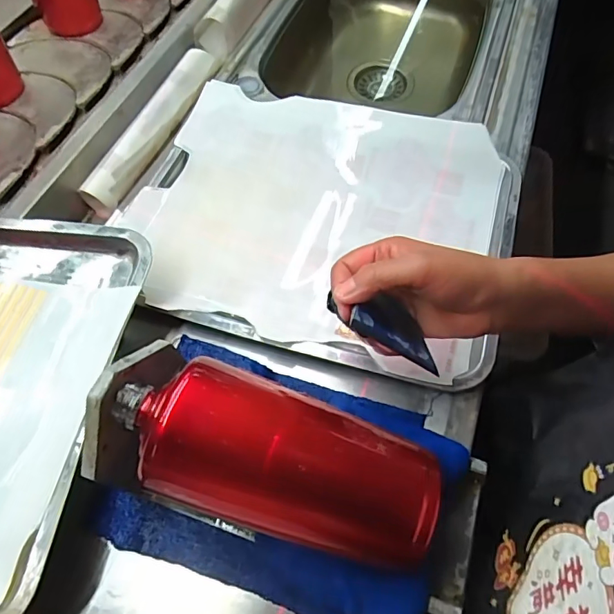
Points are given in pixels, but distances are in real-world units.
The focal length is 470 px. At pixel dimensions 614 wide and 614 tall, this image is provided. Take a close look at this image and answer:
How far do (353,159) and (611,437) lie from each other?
37.4 centimetres

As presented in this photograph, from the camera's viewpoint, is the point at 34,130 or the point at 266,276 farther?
the point at 34,130

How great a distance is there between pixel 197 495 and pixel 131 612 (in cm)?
14.2

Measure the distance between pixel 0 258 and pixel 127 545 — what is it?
0.276 m

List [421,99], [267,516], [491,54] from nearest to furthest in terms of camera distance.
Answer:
[267,516] < [491,54] < [421,99]

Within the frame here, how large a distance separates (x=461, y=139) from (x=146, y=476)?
1.482ft

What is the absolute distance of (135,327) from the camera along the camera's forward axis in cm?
46.7

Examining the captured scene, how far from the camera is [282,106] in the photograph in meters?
0.559

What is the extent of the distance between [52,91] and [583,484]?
690mm

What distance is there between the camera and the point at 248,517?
27.3cm

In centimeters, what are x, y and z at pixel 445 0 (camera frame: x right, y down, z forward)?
(25.1, -55.5, 82.3)

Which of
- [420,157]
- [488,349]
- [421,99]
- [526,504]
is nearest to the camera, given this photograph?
[526,504]

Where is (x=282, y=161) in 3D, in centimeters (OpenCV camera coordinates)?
(-2.7, -16.7, 53.5)

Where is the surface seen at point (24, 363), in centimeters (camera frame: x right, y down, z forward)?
(-22.8, 4.5, 39.5)

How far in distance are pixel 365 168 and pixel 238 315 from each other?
0.221 metres

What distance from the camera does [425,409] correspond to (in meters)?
0.389

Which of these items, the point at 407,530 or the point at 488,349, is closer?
the point at 407,530

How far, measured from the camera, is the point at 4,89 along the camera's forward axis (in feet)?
1.948

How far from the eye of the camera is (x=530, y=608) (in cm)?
27.0

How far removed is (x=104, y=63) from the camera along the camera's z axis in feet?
2.028

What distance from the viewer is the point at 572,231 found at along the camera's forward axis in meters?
1.528

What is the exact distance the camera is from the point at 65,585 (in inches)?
13.64

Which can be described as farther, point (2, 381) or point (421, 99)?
point (421, 99)
